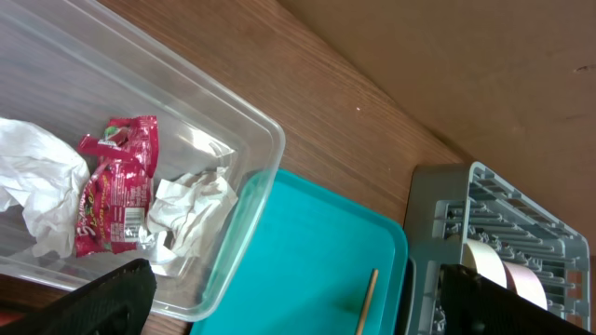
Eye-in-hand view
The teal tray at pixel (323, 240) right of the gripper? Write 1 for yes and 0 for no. 1
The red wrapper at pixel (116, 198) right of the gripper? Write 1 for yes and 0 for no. 0
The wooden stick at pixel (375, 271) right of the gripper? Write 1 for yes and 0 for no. 1
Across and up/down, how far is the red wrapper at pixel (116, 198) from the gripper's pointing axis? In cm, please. left: 17.3 cm, then down: 7.9 cm
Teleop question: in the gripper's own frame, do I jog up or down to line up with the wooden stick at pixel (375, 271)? down
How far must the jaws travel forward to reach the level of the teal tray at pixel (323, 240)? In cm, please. 26.8 cm
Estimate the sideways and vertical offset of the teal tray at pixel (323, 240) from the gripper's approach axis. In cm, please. right: 3.5 cm, then down: 20.7 cm
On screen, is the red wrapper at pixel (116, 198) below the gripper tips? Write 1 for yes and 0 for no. 0
